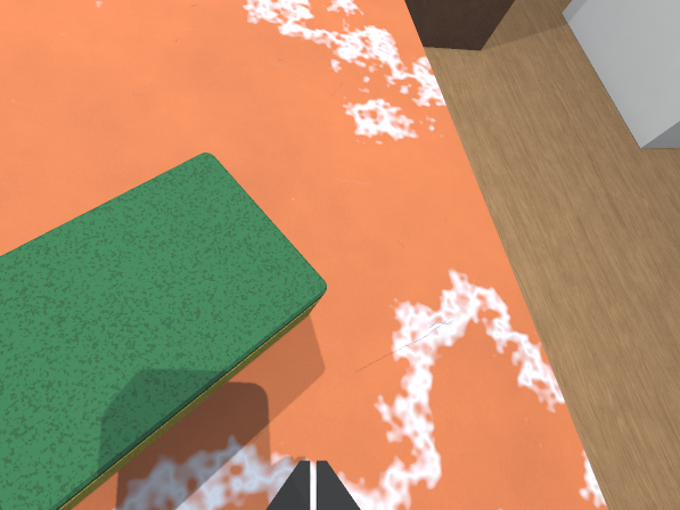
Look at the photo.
Input: Please say whether the sponge @ 114,334 lies to the right of the robot's hand. True or false?
Output: false
Input: Checking: how far is the point at 281,210 from my camera right now? In m, please.
Output: The point at 281,210 sits 0.182 metres from the camera.
Input: Check the wrist cam and decide if the hand goes up or down to aim at the sponge @ 114,334.
Output: For pointing at the sponge @ 114,334, the required shift in the wrist image is up.
Input: Is the point at 63,255 less than 0.05 metres from where the fingers end? True or false?
Output: false
Input: In the left-right direction, how far is the point at 281,210 from the fingers? In m, please.
Output: The arm's lateral step to align the jaws with the point at 281,210 is 0.014 metres left.
Input: Estimate how much forward motion is left before the fingertips come level with the point at 168,273. In m, please.
Output: Depth-wise, along the approach, the point at 168,273 lies in front of the fingers by 0.012 metres.
Input: The point at 168,273 is on the left or the right of the end effector?
Output: To grasp the point at 168,273, the jaws have to slide left.
